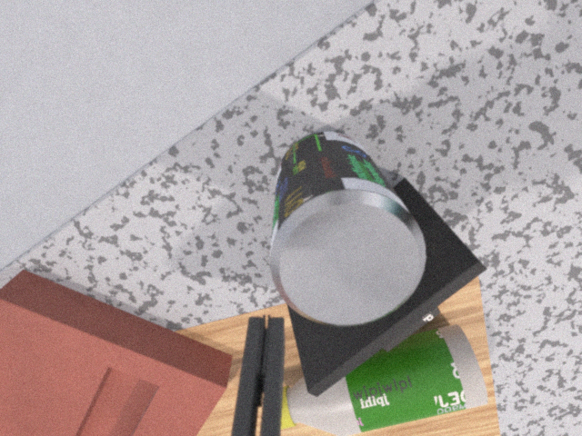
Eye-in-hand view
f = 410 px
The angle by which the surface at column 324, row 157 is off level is 90 deg.
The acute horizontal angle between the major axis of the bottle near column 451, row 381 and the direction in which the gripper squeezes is 18 deg.
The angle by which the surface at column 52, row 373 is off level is 0 deg.
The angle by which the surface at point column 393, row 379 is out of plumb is 41 deg.
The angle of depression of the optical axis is 67 deg.
